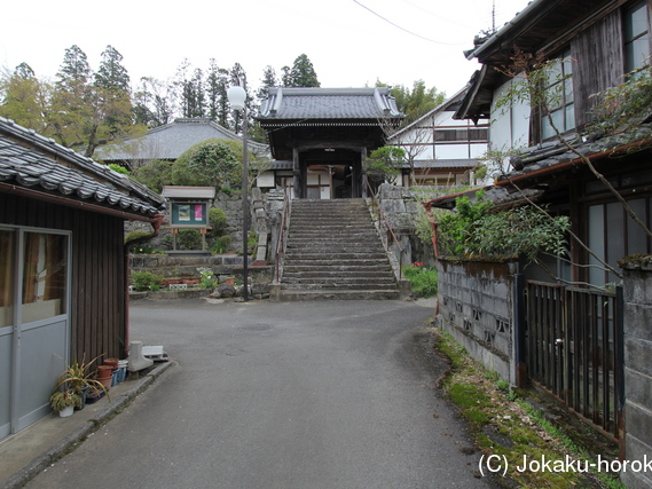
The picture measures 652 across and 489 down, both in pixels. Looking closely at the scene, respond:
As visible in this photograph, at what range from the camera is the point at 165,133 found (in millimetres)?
33144

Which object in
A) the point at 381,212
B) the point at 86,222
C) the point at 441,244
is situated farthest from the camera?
the point at 381,212

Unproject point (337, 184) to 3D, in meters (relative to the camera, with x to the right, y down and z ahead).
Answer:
(0.80, -4.15, 27.61)

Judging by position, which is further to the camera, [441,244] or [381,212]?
[381,212]

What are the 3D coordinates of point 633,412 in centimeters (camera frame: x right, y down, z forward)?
(203, 111, 263)

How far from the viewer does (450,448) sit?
3.52 meters

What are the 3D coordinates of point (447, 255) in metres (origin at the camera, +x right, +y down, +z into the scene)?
(2.25, 0.21, 7.34)

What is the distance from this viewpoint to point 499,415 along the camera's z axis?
4076mm

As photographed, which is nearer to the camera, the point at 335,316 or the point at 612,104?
the point at 612,104

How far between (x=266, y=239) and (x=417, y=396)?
1086cm

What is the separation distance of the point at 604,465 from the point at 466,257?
11.7 feet

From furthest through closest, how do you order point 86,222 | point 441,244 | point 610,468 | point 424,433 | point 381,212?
point 381,212 > point 441,244 > point 86,222 > point 424,433 > point 610,468

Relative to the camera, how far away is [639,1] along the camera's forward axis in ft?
18.9

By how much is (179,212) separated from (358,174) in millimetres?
9896

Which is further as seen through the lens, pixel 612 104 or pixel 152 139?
pixel 152 139

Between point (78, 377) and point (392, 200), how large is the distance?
1286cm

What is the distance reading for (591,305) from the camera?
11.0 ft

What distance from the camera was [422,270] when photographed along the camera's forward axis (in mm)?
13401

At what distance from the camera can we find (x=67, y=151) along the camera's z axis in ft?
18.1

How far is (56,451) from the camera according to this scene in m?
3.49

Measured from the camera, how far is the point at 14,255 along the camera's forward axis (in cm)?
394

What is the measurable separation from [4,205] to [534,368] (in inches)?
223

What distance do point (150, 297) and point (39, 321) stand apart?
29.7 feet
